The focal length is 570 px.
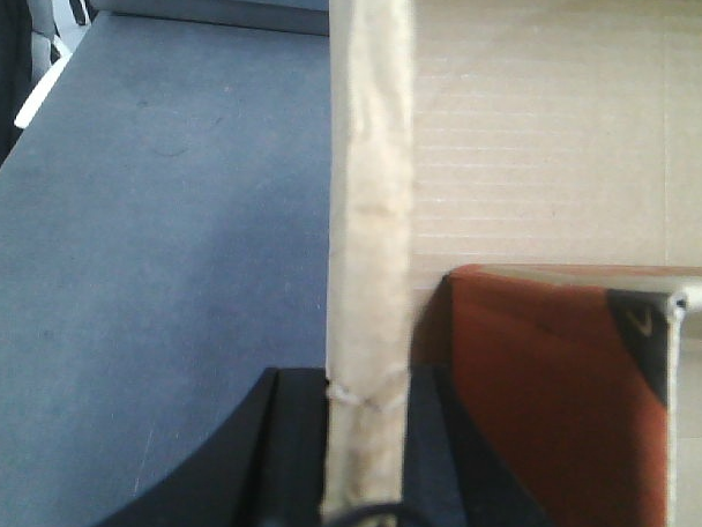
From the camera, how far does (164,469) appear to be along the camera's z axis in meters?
0.47

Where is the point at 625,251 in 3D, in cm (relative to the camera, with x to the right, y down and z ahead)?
(12.6, -0.6, 26.6)

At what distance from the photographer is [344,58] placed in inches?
3.63

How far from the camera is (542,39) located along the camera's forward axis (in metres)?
0.26

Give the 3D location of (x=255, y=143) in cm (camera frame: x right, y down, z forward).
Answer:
(-11.6, -14.6, 68.9)

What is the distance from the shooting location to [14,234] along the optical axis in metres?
0.58

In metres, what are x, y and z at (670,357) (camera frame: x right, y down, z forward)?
(0.055, 0.016, 0.101)

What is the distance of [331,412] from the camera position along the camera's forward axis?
0.296 feet

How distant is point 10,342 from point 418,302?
42.2 centimetres

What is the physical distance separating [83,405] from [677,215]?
0.45 m

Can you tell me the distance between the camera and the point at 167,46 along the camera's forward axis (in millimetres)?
757

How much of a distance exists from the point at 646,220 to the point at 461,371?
137 millimetres

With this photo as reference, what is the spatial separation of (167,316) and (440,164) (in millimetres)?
363

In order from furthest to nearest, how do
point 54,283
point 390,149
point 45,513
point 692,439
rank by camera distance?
point 54,283
point 45,513
point 692,439
point 390,149

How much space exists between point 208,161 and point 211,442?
61.0cm

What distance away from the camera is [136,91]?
2.326 ft

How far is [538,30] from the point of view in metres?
0.26

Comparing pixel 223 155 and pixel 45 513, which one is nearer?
pixel 45 513

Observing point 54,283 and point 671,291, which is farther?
point 54,283

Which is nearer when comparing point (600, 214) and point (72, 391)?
point (600, 214)

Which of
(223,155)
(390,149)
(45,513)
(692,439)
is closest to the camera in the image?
(390,149)

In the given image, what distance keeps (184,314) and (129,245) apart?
9.8cm

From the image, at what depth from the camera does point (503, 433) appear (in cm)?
16.7
